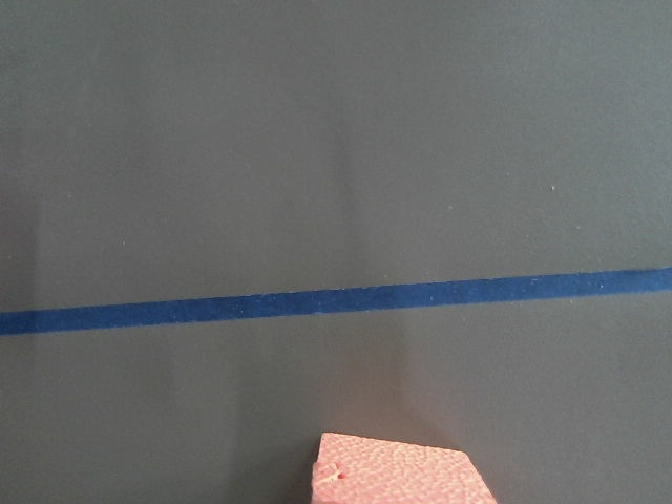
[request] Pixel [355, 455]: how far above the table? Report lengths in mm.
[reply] 20
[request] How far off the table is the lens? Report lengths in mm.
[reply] 208
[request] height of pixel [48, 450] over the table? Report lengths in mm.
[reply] 0
